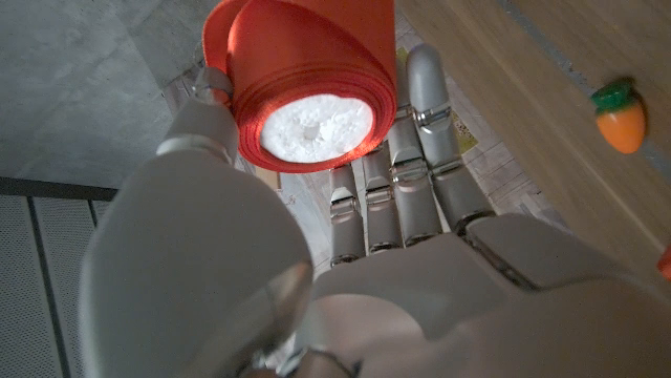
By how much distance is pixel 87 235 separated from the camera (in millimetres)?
1073

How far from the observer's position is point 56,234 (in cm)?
98.4

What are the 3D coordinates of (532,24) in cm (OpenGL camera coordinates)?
(31.0, 24.1, -35.8)

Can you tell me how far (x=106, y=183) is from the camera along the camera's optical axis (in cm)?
123.4

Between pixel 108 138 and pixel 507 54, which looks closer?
pixel 507 54

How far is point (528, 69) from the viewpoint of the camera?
16.10 inches

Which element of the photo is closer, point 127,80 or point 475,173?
point 475,173

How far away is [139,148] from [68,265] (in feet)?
1.760

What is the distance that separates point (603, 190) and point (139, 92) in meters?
1.414

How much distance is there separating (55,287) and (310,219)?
1.059 metres

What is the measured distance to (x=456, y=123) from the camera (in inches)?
24.36

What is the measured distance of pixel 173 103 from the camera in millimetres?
939

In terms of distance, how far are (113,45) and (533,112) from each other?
1.205 m

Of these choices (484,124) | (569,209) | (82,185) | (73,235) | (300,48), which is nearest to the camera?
(300,48)

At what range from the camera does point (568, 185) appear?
1.531 feet

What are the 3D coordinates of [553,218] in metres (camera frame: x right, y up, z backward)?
(0.522, -0.051, -0.547)

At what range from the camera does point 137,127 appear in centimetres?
106.8

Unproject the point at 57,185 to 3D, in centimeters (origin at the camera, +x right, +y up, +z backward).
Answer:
(-126.0, 4.2, -107.5)

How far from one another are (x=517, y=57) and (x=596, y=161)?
0.206m

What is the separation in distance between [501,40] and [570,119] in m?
0.172

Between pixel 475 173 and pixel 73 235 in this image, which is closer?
pixel 475 173

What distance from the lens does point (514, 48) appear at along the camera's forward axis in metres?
0.410

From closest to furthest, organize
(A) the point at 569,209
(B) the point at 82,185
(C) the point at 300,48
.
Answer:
(C) the point at 300,48 → (A) the point at 569,209 → (B) the point at 82,185
